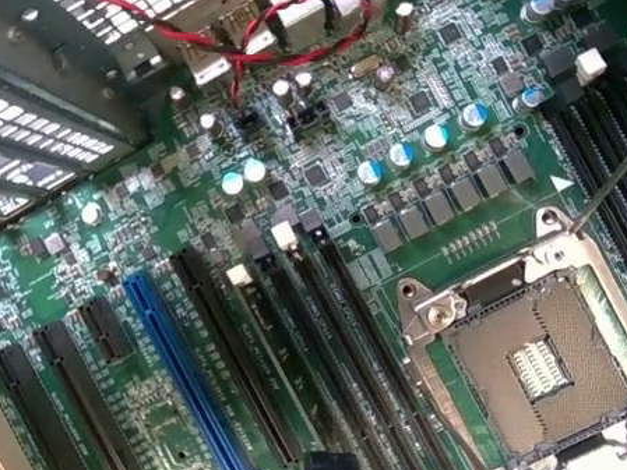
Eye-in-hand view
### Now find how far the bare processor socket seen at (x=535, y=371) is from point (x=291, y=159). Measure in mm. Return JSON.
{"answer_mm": 120}

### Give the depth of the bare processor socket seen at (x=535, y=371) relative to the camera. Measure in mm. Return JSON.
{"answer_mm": 203}

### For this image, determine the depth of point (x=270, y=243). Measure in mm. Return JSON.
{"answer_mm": 205}

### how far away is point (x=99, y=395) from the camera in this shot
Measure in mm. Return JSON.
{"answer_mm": 209}

